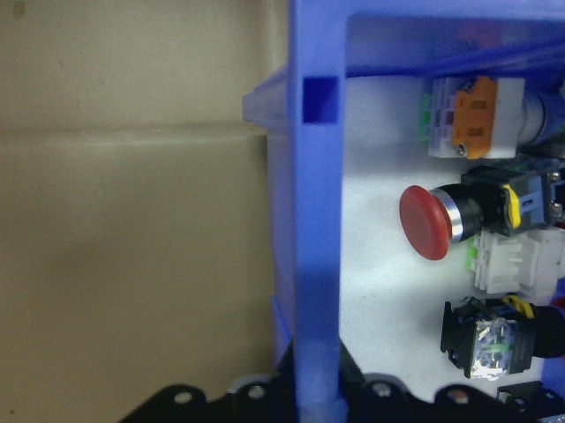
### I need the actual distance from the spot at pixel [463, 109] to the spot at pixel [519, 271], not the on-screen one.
0.092 meters

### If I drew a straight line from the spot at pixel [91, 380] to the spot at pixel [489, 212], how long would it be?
0.268 meters

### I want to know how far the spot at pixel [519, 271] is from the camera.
0.214 meters

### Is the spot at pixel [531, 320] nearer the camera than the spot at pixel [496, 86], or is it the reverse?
the spot at pixel [496, 86]

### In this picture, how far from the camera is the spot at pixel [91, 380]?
0.275 meters

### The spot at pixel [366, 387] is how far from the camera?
0.115 meters

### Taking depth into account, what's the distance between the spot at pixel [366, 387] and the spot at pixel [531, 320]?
0.146 meters

